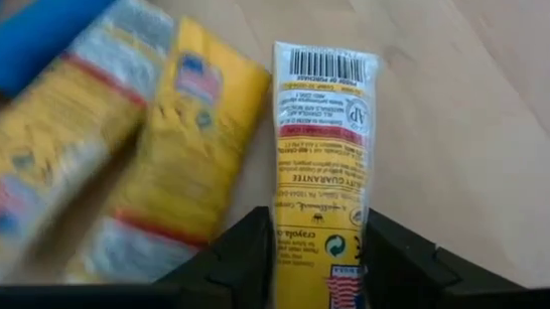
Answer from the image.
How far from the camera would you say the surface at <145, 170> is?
8.7 cm

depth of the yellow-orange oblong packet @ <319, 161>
9.1 cm

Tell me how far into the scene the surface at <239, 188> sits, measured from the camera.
11.1 cm

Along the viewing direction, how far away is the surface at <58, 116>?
9.2 cm

